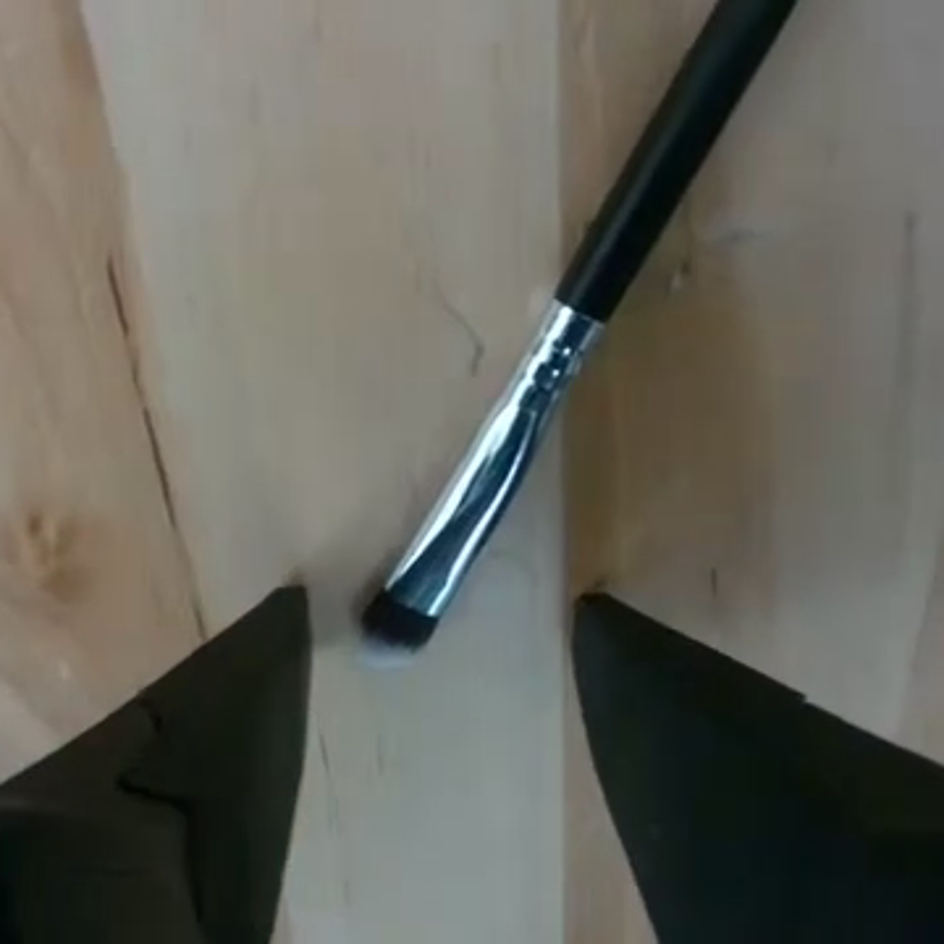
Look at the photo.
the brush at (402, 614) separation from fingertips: 0.8 centimetres
